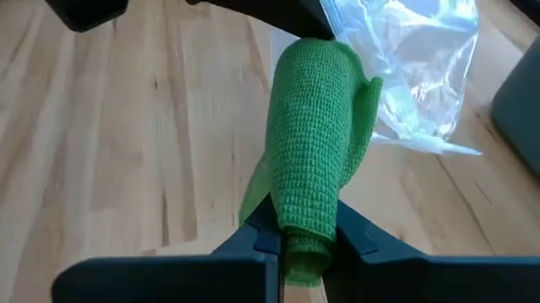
what is distance of the spot at (x=98, y=241) to the camera
(Unit: centimetres) No need to be exact. Answer: around 21 cm
is the spot at (x=412, y=110) more distant from the lens than the spot at (x=338, y=132)
True or false? Answer: true
Depth check: is the spot at (x=389, y=91) in front of the rolled green bandage near (x=314, y=134) from the camera's point of view? True or false? Answer: false
Estimate the distance between the camera and the spot at (x=80, y=45). (Unit: centimetres) No need to be exact. Answer: around 32 cm
